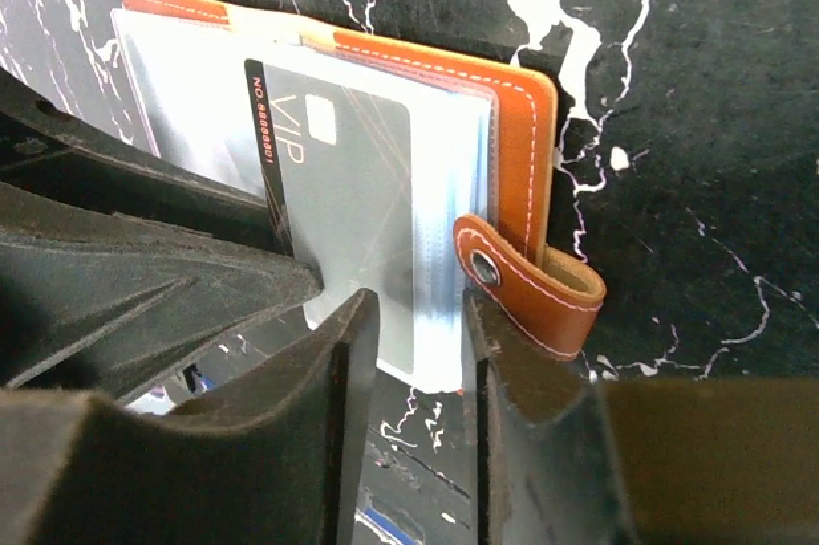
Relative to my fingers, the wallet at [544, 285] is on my right.
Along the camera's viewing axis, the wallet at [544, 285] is 4.8 in out.
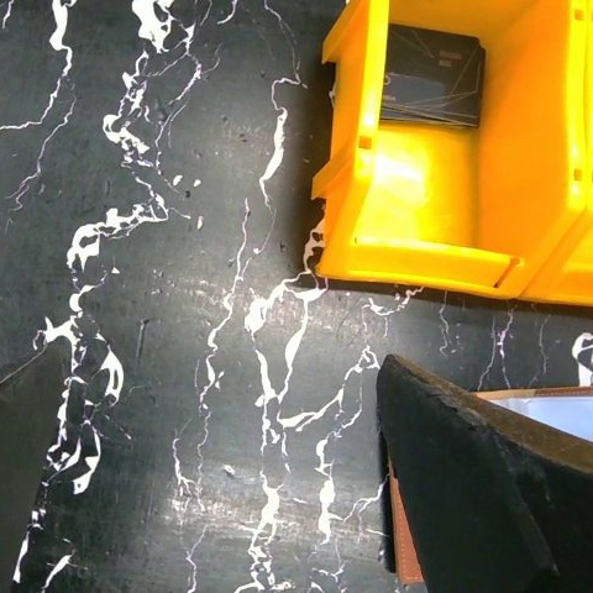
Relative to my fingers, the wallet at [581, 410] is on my right.
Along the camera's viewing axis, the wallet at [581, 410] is 12.7 in out.
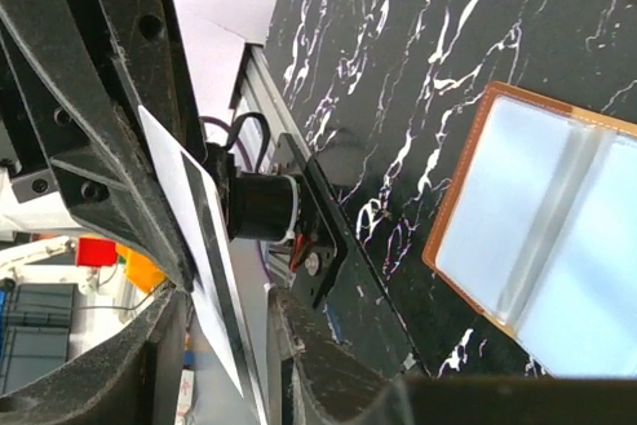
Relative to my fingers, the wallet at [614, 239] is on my right.
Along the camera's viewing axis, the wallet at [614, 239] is 8.1 in out.
